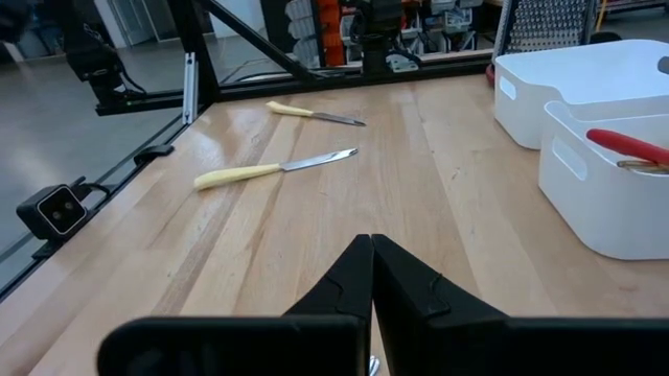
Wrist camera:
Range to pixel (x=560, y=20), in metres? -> 0.51 m, roughly.
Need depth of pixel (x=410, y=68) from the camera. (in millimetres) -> Maybe 687 mm.
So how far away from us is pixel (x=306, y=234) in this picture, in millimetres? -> About 333 mm.
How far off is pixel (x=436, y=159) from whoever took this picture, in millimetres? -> Estimated at 418 mm.
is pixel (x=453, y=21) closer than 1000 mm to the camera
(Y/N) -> N
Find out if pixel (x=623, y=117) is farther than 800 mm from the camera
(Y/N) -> N
